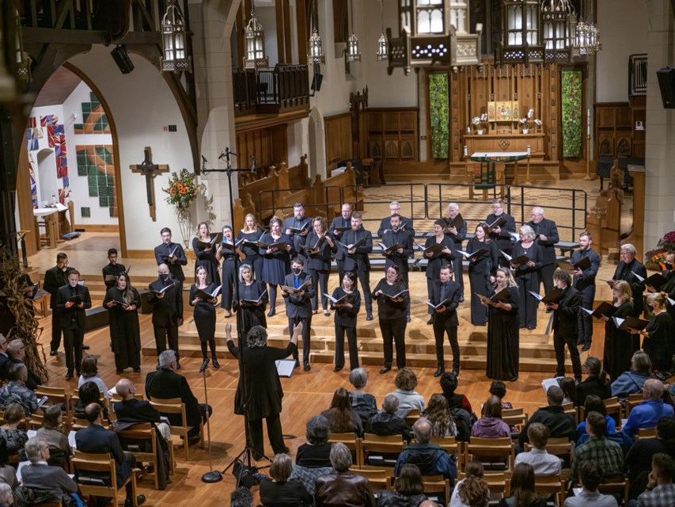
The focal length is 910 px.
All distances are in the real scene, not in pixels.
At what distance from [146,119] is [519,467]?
12.7 metres

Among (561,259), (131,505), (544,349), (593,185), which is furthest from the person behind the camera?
(593,185)

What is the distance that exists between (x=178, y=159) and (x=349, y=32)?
10563mm

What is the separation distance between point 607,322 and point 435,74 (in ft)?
58.9

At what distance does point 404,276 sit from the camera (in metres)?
13.9

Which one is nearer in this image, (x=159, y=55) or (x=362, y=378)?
(x=362, y=378)

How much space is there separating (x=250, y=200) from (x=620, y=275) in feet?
26.4

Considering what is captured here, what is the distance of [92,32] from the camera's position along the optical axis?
47.1 ft

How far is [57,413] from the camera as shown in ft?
26.7

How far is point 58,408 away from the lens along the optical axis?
8165mm

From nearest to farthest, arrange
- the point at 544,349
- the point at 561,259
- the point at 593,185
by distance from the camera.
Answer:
the point at 544,349 → the point at 561,259 → the point at 593,185

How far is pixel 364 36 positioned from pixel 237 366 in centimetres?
1750

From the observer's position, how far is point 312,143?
24.4m

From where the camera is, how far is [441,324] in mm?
11898

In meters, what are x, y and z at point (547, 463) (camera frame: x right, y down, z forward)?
(1.67, 1.67, 7.24)

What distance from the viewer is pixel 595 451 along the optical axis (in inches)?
286

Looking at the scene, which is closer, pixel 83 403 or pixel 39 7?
pixel 83 403

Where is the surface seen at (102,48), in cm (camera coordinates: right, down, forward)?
(-427, -372, 1663)

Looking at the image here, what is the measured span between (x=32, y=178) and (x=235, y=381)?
10.2 meters

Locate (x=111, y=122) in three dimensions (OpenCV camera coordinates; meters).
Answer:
(-4.37, -2.53, 17.67)

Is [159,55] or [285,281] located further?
[159,55]

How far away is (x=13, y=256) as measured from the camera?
12.3 metres

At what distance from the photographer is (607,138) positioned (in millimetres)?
26668
